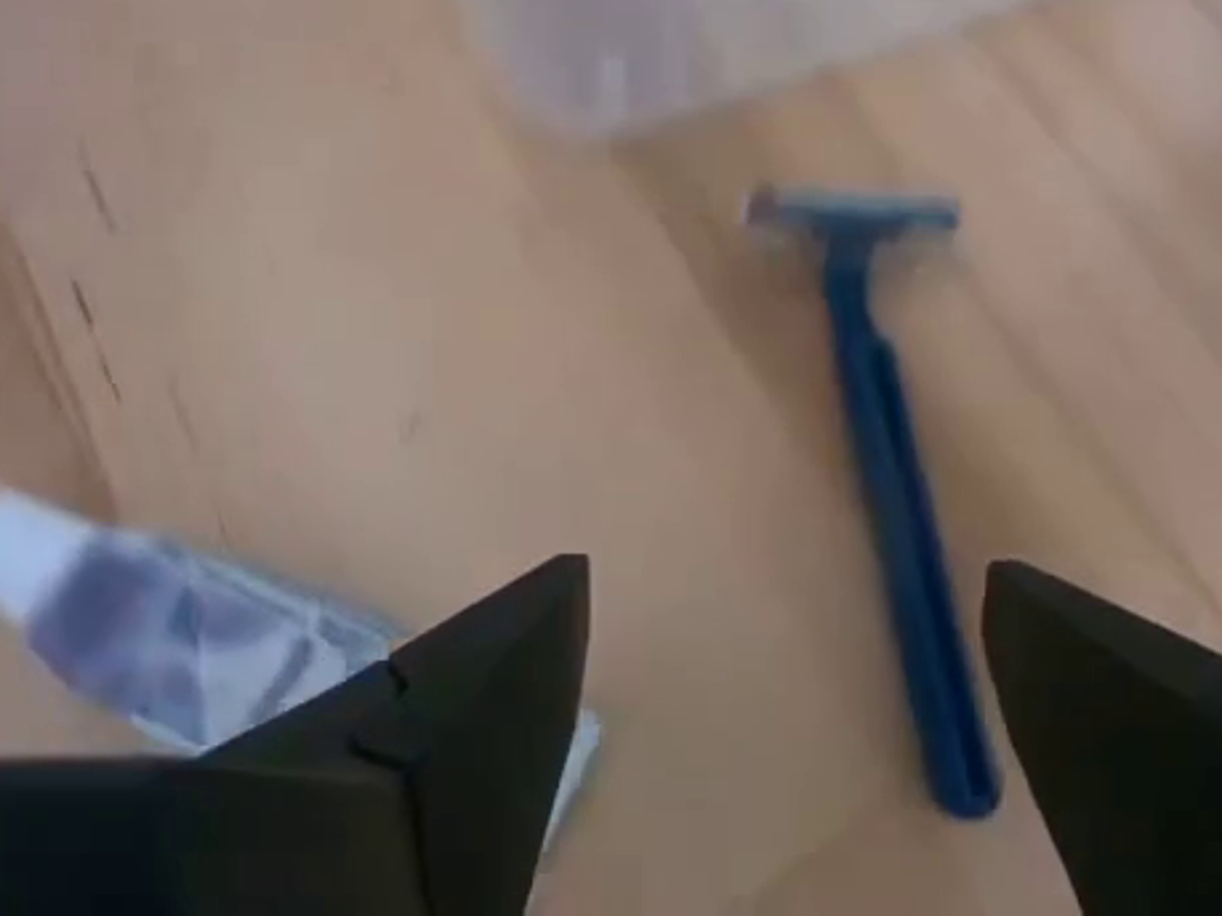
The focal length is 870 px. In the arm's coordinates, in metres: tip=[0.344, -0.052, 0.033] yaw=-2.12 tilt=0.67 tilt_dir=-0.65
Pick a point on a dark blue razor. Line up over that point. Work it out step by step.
Dark blue razor: pixel (903, 533)
Where the gripper would land: (762, 626)
Error right in the picture ≈ 0.025 m
Error up in the picture ≈ 0.015 m
Picture right, in the arm's axes = (cos(yaw), sin(yaw)) = (cos(-2.12), sin(-2.12)) = (-0.522, -0.853)
Picture up, in the arm's axes = (-sin(yaw), cos(yaw)) = (0.853, -0.522)
Move = error right × picture right + error up × picture up = 0.025 × (-0.522, -0.853) + 0.015 × (0.853, -0.522) = (0.000, -0.029) m
Target = tip + move = (0.344, -0.052) + (0.000, -0.029) = (0.344, -0.081) m
Distance to move = √(0.000² + (-0.029)²) = 0.029 m
Already lined up (within 0.02 m)? 0.029 ≥ 0.02, so no
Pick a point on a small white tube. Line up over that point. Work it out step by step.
Small white tube: pixel (131, 621)
Where the gripper would land: (762, 626)
Error right in the picture ≈ -0.097 m
Error up in the picture ≈ -0.002 m
Picture right, in the arm's axes = (cos(yaw), sin(yaw)) = (cos(-2.12), sin(-2.12)) = (-0.522, -0.853)
Picture up, in the arm's axes = (-sin(yaw), cos(yaw)) = (0.853, -0.522)
Move = error right × picture right + error up × picture up = -0.097 × (-0.522, -0.853) + (-0.002) × (0.853, -0.522) = (0.049, 0.084) m
Target = tip + move = (0.344, -0.052) + (0.049, 0.084) = (0.393, 0.032) m
Distance to move = √(0.049² + 0.084²) = 0.097 m
Already lined up (within 0.02 m)? 0.097 ≥ 0.02, so no
